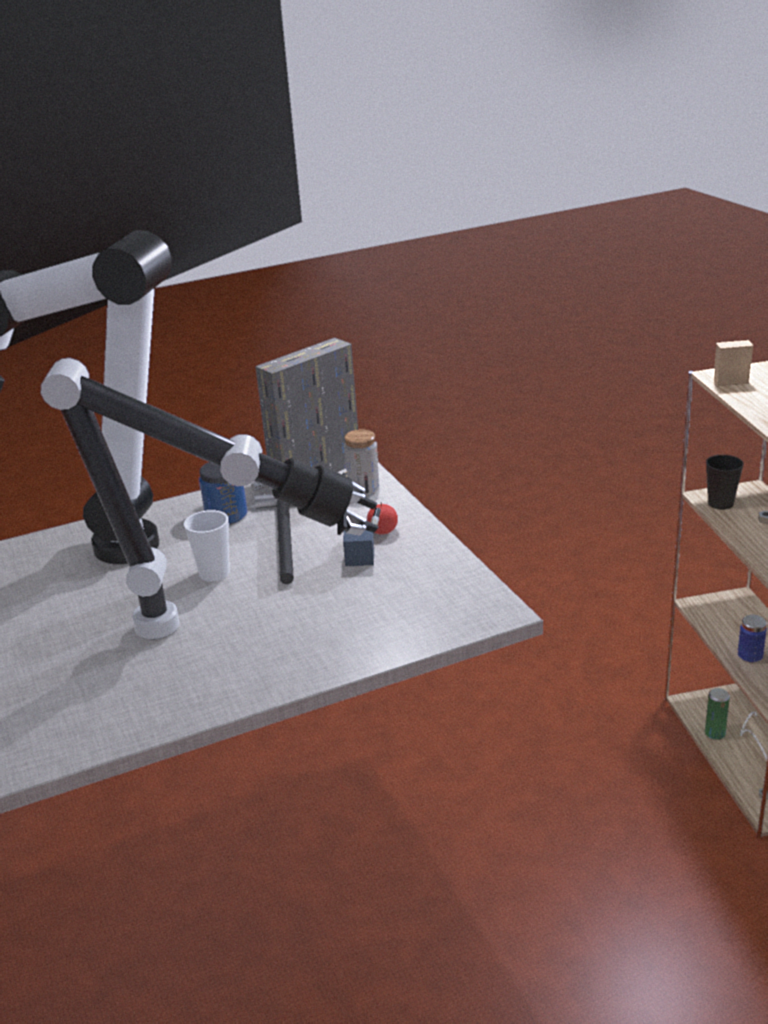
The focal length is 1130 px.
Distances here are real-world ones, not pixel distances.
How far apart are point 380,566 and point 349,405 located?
43.9cm

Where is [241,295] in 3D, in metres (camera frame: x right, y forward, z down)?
(-0.803, 6.368, -1.220)

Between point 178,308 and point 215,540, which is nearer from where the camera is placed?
point 215,540

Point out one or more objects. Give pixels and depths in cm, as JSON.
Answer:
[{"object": "cup", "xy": [209, 543], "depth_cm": 199.3}]

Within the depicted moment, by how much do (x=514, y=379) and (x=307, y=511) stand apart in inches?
136.10

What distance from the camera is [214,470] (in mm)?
2190

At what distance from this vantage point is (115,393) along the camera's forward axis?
169.6cm

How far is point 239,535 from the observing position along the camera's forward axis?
218.1 centimetres

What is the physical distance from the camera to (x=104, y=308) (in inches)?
248.71

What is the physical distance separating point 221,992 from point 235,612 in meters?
0.927

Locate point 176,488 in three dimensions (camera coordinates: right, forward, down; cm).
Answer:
(-80.0, 435.9, -9.1)

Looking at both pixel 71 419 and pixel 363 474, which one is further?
pixel 363 474

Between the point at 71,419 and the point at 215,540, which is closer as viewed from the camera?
the point at 71,419

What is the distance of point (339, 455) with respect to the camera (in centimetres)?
237.4

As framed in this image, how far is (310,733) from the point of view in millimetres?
3057

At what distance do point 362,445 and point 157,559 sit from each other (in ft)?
1.753

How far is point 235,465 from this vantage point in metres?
1.697

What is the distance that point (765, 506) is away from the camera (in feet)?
8.817
